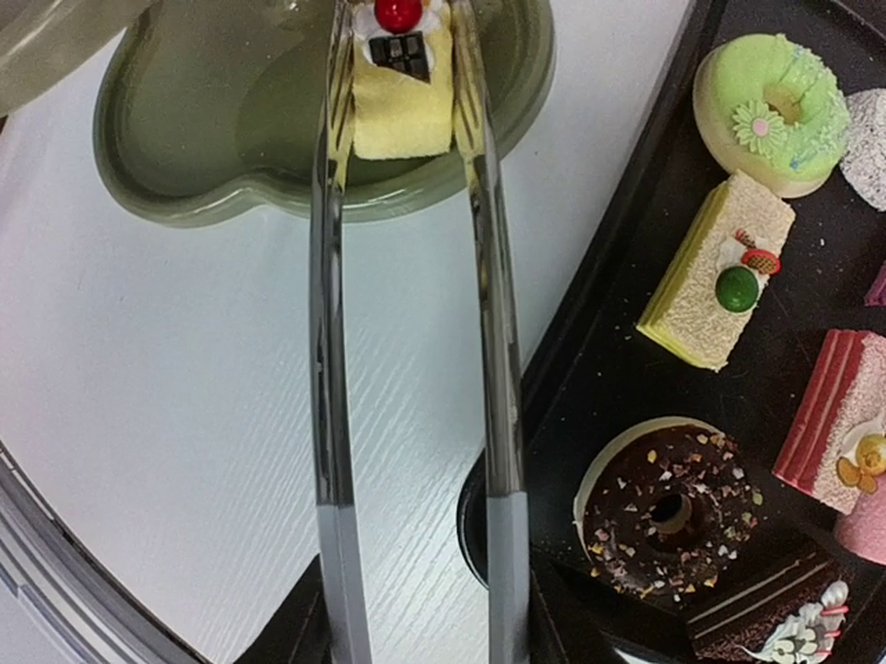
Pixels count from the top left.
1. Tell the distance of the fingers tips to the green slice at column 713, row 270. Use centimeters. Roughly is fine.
Roughly 12 centimeters.
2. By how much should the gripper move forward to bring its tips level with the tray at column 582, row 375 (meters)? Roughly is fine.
Roughly 0.09 meters ahead of the tips.
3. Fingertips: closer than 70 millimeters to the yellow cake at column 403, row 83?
no
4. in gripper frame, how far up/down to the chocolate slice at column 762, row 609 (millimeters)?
The gripper's vertical error to the chocolate slice at column 762, row 609, expressed in its own frame, is 72 millimeters down.
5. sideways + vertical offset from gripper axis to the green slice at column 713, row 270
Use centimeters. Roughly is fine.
The sideways and vertical offset from the gripper's axis to the green slice at column 713, row 270 is 9 centimeters to the right and 5 centimeters up.
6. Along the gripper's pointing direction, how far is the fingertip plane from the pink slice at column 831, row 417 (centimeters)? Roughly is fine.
Still 4 centimeters.
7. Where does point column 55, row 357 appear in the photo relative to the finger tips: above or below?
Point column 55, row 357 appears above the finger tips in the photo.
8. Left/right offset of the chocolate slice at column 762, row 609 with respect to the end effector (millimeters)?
For the chocolate slice at column 762, row 609: 133 millimeters to the right.
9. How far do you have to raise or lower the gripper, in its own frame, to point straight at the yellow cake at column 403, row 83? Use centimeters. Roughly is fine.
The up/down offset of the yellow cake at column 403, row 83 from the tool axis, in the gripper frame, is 10 centimeters up.
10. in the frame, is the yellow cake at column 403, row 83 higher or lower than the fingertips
The yellow cake at column 403, row 83 is higher in the frame.
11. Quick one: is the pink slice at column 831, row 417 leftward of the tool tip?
no
